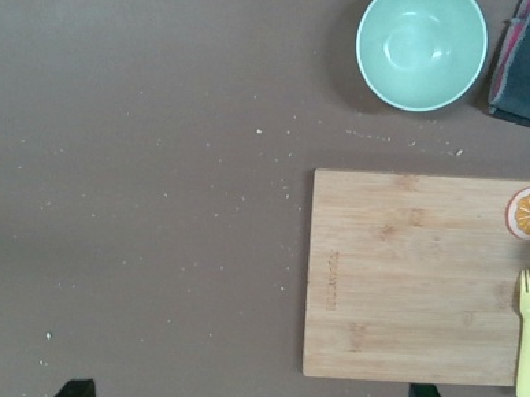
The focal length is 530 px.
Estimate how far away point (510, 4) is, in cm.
52.4
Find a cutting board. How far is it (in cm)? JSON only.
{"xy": [415, 266], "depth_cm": 56.9}
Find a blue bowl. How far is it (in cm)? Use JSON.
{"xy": [421, 37], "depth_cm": 51.8}
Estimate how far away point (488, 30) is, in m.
0.529
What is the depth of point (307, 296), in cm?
58.1
